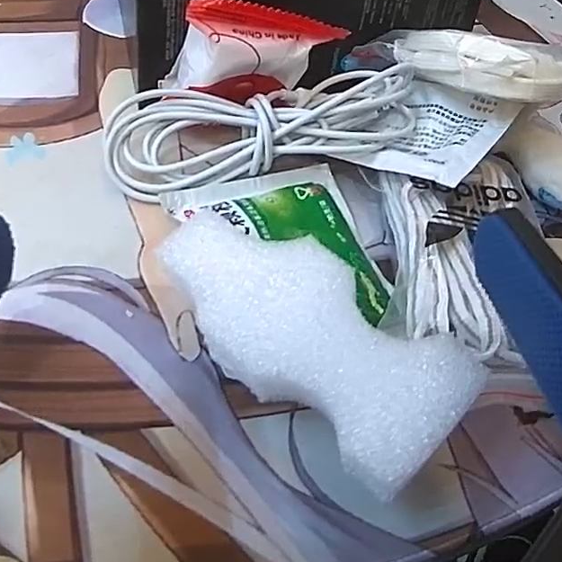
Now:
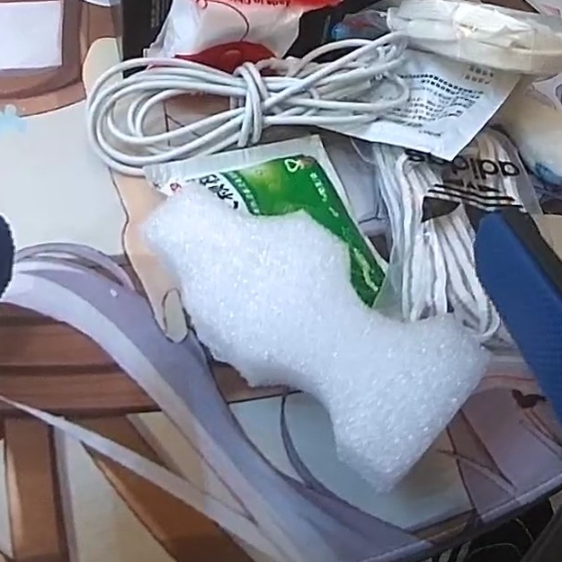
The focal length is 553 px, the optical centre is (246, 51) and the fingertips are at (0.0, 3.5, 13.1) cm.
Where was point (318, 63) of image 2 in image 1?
[327, 94]
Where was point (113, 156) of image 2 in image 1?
[129, 183]
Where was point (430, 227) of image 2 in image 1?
[433, 252]
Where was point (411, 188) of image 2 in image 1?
[416, 214]
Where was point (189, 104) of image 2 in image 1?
[202, 134]
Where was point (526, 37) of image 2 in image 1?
[527, 66]
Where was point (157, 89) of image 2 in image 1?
[172, 120]
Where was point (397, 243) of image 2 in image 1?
[402, 266]
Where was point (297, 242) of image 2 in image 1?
[306, 265]
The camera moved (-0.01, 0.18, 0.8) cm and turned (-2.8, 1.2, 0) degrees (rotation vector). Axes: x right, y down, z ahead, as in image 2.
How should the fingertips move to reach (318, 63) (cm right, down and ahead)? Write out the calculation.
In image 1: (327, 94)
Lens distortion: small
With the camera's turn undone = (327, 94) rotated by (2.8, -1.2, 0) degrees = (315, 67)
Disparity in y = 67 - 63 = 4 px, too small to triangulate
Estimated depth ~ 23.4 cm
Right of the camera = (x - centre x) * depth / focal length = (318 - 246) * 23.4 / 553 = 3.0 cm
Down from the camera = (y - centre y) * depth / focal length = (63 - 51) * 23.4 / 553 = 0.5 cm
Offset = (right, down, depth) - fingertips = (3.0, 0.5, 23.4) - (0.0, 3.5, 13.1) = (3.0, -3.0, 10.3) cm
Between the fingers? no
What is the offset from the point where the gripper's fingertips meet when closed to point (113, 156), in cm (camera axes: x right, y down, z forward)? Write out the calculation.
In image 1: (129, 183)
Lens distortion: small
With the camera's turn undone = (129, 183) rotated by (2.8, -1.2, 0) degrees = (118, 155)
Disparity in x = 118 - 113 = 5 px, too small to triangulate
Estimated depth ~ 19.3 cm
Right of the camera ~ -4.8 cm
Down from the camera ~ 3.8 cm
Offset = (right, down, depth) - fingertips = (-4.8, 3.8, 19.3) - (0.0, 3.5, 13.1) = (-4.8, 0.3, 6.2) cm
Between the fingers? no
